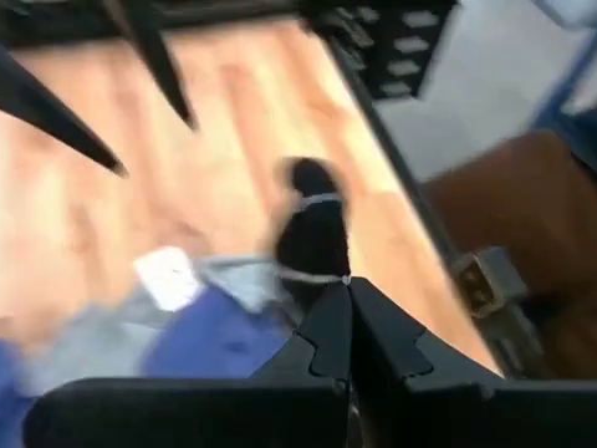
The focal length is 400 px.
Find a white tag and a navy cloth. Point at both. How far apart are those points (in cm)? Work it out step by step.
White tag: at (164, 268), depth: about 33.5 cm
Navy cloth: at (217, 342), depth: about 29.8 cm
Difference in the image plane: about 7.4 cm
Depth difference = 33.5 - 29.8 = 3.7 cm
Total distance = sqrt(difference in the image plane^2 + depth difference^2) = sqrt(7.4^2 + 3.7^2) = 8.3 cm
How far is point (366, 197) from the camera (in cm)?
40.5
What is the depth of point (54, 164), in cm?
39.3
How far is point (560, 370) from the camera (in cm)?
49.6
